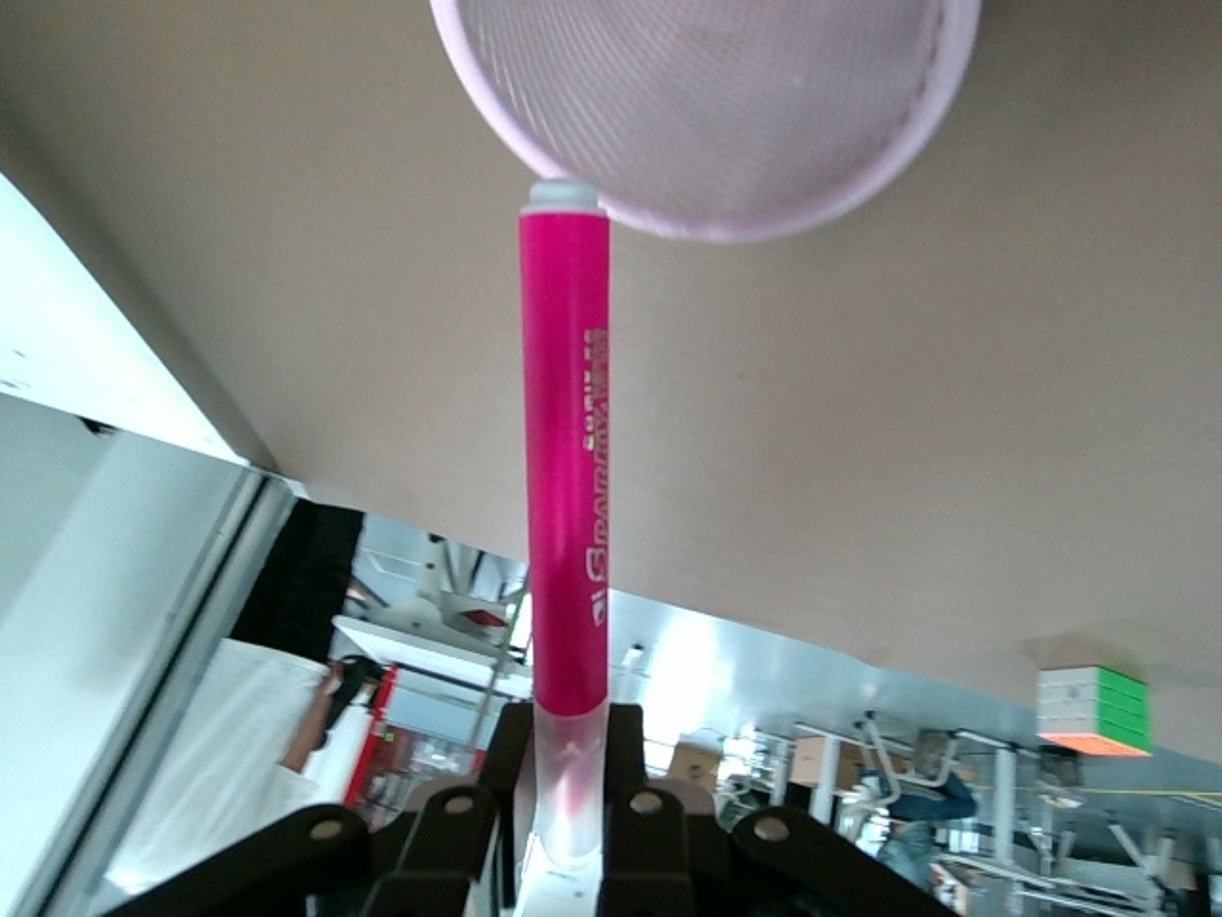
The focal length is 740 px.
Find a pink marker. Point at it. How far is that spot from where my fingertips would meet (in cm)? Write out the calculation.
Where the fingertips would meet: pixel (570, 746), depth: about 16.4 cm
Pink marker: pixel (568, 459), depth: about 12.3 cm
Forward = object depth - fingertip depth = 12.3 - 16.4 = -4.1 cm
Right of the fingertips: about 0.2 cm
Down from the fingertips: about -6.3 cm
Distance = sqrt(forward^2 + right^2 + down^2) = sqrt((-4.1)^2 + 0.2^2 + (-6.3)^2) = 7.5 cm
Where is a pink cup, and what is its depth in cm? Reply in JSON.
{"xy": [707, 115], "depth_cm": 16.3}
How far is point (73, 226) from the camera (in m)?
0.41
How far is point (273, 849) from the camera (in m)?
0.10
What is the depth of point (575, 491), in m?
0.12
